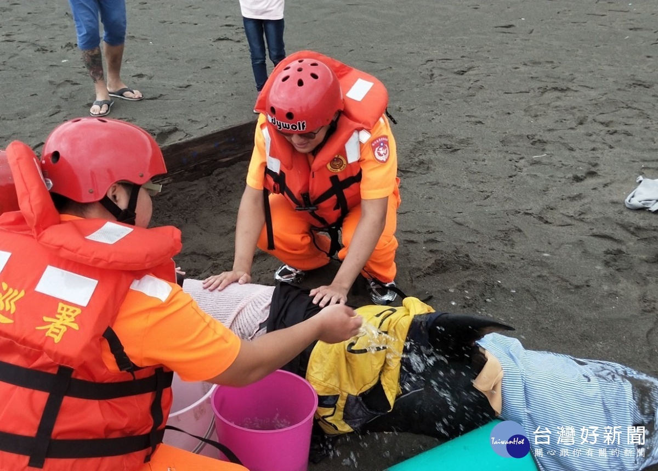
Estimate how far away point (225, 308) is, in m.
2.387
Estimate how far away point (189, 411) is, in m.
2.117
